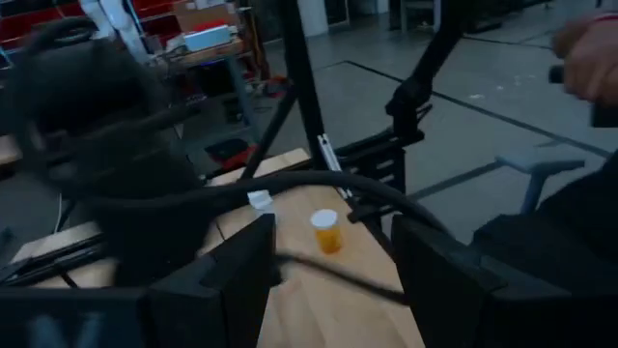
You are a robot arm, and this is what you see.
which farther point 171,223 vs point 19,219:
point 19,219
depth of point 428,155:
91.8 inches
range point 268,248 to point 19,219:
149.2 inches
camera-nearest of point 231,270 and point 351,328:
point 231,270
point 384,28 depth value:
240.0 inches
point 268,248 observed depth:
3.6 inches
